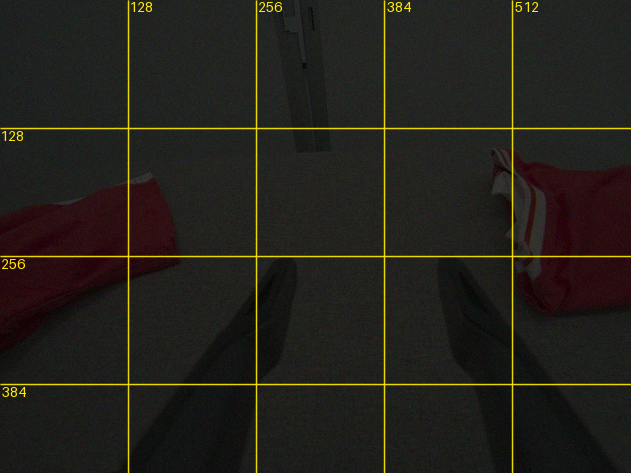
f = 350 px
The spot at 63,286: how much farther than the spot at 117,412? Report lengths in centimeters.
5.0 cm
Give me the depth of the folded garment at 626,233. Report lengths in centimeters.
20.7 cm
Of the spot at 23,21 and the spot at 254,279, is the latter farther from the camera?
No
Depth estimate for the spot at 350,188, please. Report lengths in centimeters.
34.1 cm
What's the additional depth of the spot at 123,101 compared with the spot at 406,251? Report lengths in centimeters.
47.7 cm
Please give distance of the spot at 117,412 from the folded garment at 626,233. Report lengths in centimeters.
31.9 cm
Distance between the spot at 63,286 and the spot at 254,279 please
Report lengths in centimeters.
11.9 cm
